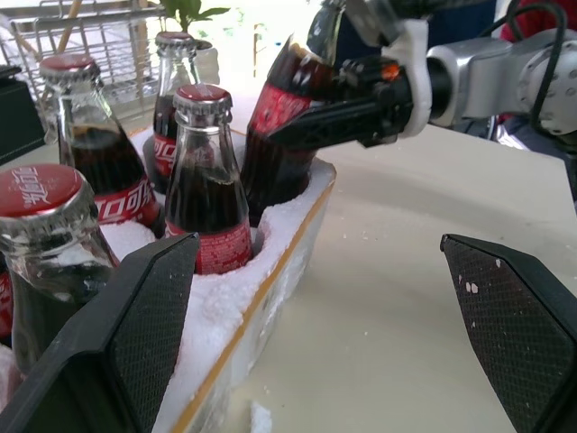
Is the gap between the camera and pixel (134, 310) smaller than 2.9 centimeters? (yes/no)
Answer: no
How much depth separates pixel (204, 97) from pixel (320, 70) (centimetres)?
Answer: about 4.7 centimeters
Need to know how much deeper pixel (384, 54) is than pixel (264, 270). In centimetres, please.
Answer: about 4.2 centimeters
